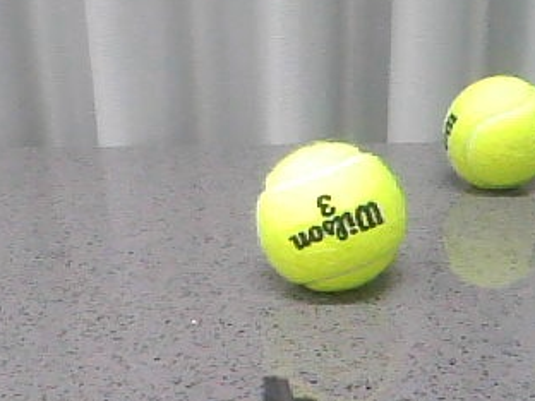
Jaw opening for the Wilson ball (cm)? 7.0
